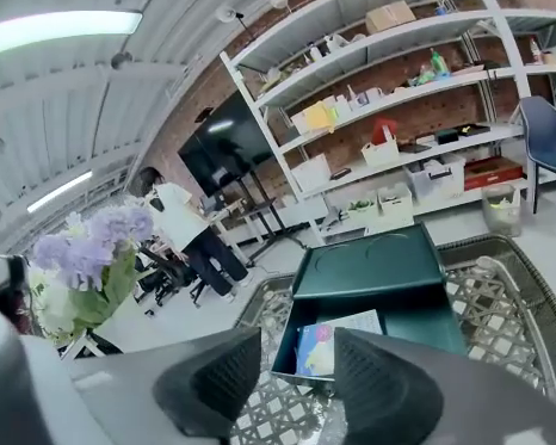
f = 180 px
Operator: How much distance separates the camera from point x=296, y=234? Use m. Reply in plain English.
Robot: The depth is 2.37 m.
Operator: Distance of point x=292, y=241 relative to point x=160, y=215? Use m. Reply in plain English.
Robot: They're about 1.47 m apart.
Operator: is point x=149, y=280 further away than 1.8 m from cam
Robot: yes
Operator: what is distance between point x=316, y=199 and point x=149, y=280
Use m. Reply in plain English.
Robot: Roughly 3.36 m in a straight line.
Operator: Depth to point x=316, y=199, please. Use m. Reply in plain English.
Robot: Point x=316, y=199 sits about 2.11 m away.
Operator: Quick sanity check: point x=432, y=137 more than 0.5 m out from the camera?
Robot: yes
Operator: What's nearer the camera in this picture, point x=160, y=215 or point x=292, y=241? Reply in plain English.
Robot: That's point x=160, y=215.
